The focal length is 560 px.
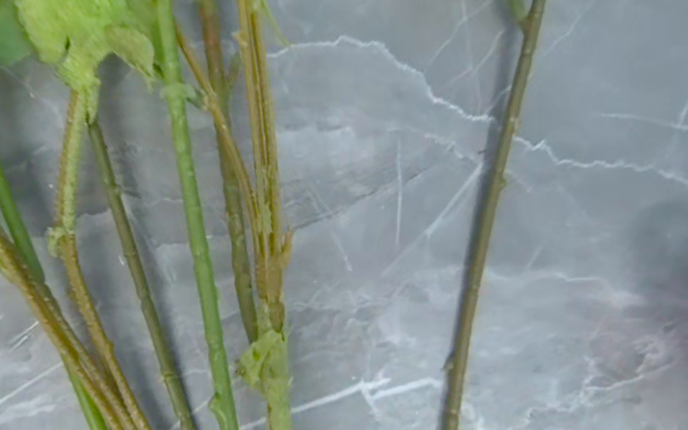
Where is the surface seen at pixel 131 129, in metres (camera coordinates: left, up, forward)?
(0.071, 0.027, 0.176)

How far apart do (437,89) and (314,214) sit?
0.186 feet

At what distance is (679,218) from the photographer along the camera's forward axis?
0.20m

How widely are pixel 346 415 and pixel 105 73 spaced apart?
0.13 meters

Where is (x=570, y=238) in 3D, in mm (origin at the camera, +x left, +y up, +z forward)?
(-70, -7, 192)

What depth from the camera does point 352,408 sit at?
0.17 meters

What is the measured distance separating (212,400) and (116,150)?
8.2 centimetres

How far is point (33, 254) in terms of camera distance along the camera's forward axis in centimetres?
15.5

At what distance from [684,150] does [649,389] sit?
73 millimetres

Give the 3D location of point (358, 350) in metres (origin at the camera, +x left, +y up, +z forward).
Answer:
(-0.003, -0.040, 0.178)

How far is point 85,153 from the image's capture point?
172mm

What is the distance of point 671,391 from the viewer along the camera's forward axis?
7.49 inches

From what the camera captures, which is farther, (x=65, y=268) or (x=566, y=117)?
(x=566, y=117)

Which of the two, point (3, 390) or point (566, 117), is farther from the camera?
point (566, 117)

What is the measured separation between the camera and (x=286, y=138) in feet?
0.60

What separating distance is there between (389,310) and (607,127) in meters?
0.09

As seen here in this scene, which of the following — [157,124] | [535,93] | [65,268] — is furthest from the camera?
[535,93]

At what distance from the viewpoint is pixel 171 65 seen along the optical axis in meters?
0.15

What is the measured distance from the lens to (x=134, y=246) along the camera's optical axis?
0.17m

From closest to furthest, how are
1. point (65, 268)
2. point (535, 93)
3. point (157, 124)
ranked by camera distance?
point (65, 268) → point (157, 124) → point (535, 93)

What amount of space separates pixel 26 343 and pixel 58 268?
0.080 ft

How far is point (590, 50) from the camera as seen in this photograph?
202 mm

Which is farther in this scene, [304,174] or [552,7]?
[552,7]
